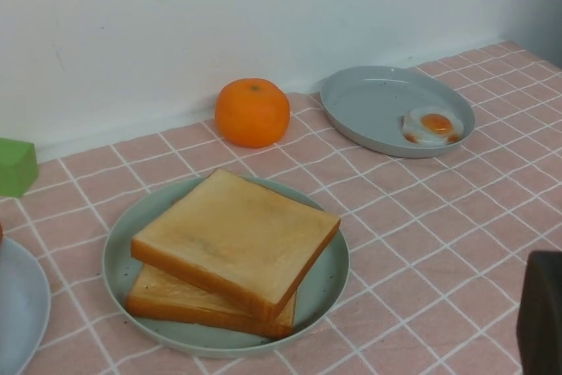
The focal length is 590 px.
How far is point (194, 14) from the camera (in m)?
0.578
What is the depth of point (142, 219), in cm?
51.0
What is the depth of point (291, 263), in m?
0.442
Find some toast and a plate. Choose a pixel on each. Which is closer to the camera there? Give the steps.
Toast: pixel (237, 240), depth ≈ 45.3 cm
Plate: pixel (369, 93), depth ≈ 75.9 cm
Depths: 45.3 < 75.9
Closer to the camera: toast
